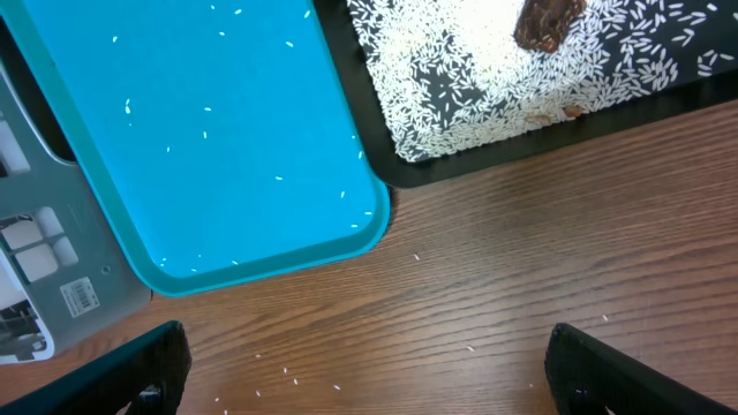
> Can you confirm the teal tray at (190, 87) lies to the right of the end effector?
no
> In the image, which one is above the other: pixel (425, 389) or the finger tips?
the finger tips
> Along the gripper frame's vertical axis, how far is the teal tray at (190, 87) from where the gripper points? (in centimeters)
3 up
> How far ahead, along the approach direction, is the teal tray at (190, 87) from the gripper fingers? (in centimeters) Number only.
26
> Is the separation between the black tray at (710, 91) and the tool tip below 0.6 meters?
yes
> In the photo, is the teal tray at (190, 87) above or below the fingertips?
above
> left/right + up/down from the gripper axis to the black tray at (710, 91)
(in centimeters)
19 right and 4 up
